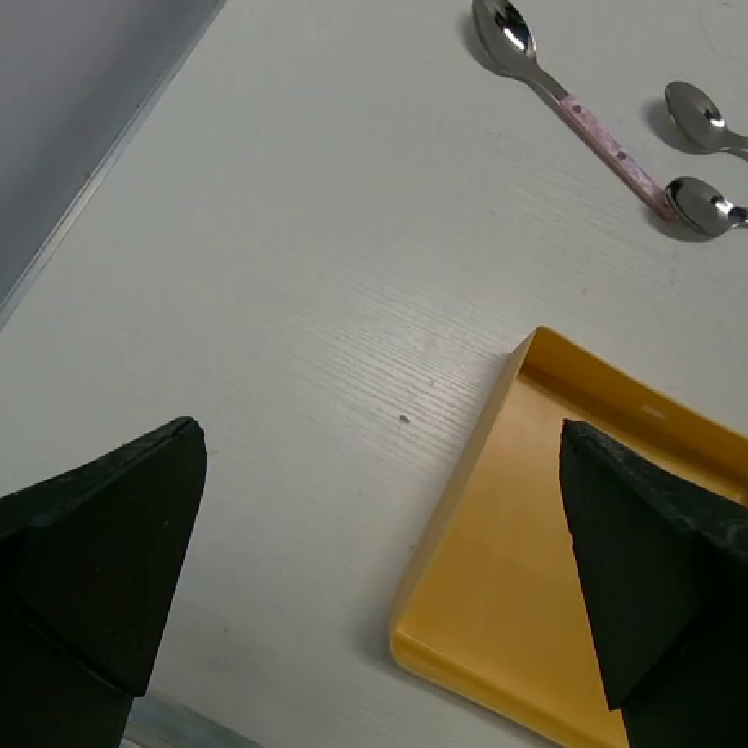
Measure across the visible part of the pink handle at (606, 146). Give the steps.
Actual size ≈ 11.4 cm
Opposite edges: (563, 99), (672, 216)
Apparent size = √((672 - 563)² + (216 - 99)²) = 160 px
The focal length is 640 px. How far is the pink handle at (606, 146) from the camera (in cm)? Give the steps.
Depth = focal length · actual size / apparent size = 640 · 11.4 / 160 = 45.6 cm
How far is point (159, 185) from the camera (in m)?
0.426
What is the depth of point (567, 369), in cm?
39.4
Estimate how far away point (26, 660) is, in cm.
8.1
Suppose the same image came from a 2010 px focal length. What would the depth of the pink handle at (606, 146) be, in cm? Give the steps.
Depth = focal length · actual size / apparent size = 2010 · 11.4 / 160 = 143.2 cm
